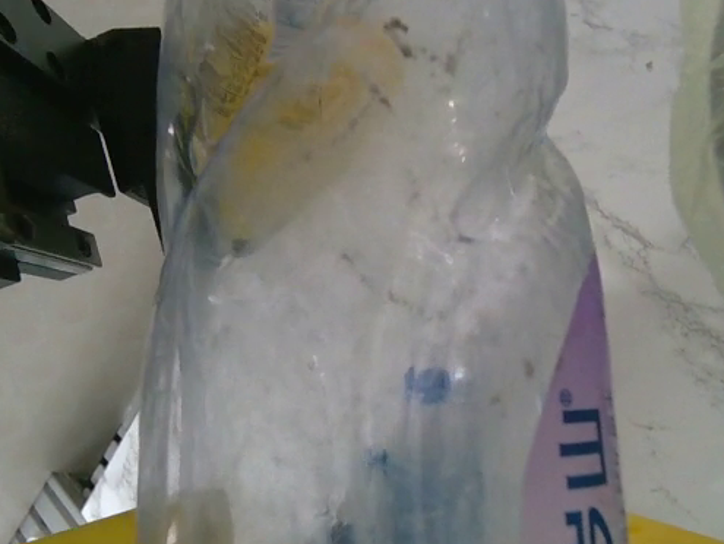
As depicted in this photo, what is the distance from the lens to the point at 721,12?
14.4 cm

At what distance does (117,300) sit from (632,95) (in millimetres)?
547

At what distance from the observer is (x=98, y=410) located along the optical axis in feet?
2.176

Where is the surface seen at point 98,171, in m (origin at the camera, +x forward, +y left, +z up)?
(0.146, 0.065, 0.025)

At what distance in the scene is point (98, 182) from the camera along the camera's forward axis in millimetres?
145

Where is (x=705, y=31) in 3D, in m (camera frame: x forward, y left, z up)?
(0.145, -0.087, 0.061)

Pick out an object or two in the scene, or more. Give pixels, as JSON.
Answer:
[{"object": "clear bottle", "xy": [369, 310]}]

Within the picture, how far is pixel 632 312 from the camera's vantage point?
1.302ft

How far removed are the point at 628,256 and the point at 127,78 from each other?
0.366m

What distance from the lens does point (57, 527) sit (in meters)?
0.613

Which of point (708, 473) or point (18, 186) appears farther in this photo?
point (708, 473)

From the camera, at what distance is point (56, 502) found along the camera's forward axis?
2.068 feet

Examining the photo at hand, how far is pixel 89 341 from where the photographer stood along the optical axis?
631 mm

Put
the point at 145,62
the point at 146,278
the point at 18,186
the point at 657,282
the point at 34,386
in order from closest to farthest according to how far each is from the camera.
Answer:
1. the point at 18,186
2. the point at 145,62
3. the point at 657,282
4. the point at 34,386
5. the point at 146,278

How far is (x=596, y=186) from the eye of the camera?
17.63 inches

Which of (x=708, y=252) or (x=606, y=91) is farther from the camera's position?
(x=606, y=91)

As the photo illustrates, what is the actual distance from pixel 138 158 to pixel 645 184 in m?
0.388

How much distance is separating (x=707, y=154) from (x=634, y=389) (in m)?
0.284
